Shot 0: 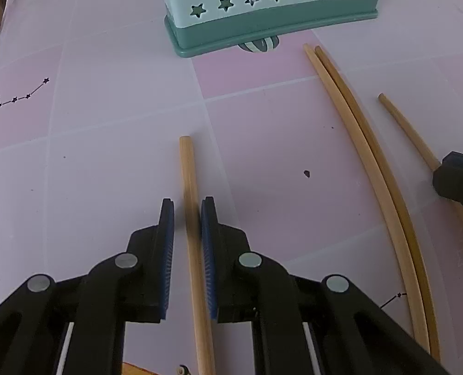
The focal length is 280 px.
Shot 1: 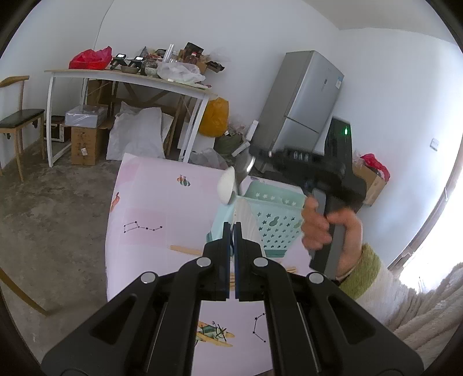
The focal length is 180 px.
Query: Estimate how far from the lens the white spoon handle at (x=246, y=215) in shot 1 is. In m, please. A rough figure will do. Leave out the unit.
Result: 0.15
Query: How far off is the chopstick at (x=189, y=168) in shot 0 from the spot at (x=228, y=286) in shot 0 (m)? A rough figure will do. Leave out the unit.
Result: 0.07
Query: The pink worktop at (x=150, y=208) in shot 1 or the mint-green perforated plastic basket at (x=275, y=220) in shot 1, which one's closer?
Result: mint-green perforated plastic basket
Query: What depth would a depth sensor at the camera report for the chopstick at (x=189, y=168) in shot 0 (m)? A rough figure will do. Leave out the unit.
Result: 0.14
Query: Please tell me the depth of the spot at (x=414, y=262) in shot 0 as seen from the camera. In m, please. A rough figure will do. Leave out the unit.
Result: 0.12
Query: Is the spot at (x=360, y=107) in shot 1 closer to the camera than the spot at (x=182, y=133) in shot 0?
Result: No.
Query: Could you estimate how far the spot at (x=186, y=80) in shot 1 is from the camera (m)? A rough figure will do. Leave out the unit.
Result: 0.87
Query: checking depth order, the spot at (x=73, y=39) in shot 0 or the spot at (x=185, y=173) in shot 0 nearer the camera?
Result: spot at (x=185, y=173) in shot 0
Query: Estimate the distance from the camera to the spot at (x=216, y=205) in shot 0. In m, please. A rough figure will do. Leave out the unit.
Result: 0.14
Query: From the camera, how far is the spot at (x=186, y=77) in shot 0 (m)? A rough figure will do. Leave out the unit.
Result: 0.16
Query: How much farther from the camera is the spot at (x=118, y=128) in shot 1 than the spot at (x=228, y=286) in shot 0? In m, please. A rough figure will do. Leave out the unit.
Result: 1.02
